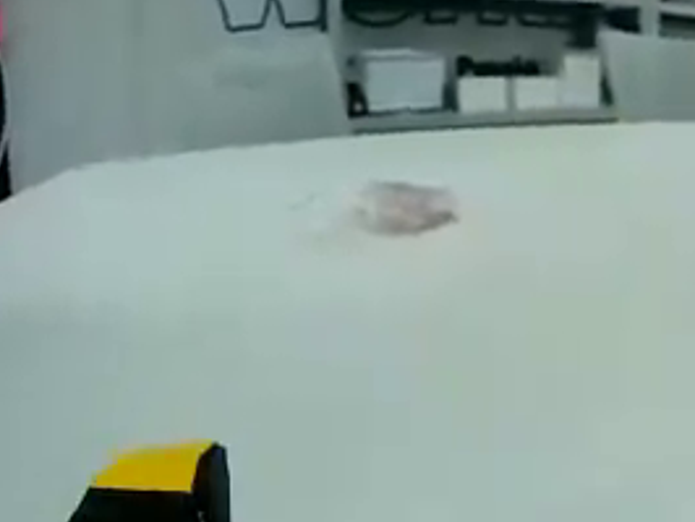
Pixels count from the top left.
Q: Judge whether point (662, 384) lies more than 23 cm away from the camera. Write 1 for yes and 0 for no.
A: 0
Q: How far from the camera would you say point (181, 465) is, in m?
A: 0.103 m.
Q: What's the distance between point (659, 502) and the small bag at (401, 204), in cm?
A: 32.7 cm.
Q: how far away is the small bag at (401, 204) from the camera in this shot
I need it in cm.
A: 42.8 cm.
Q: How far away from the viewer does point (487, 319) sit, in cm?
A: 25.8 cm.
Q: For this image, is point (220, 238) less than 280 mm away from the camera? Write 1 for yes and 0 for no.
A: 0
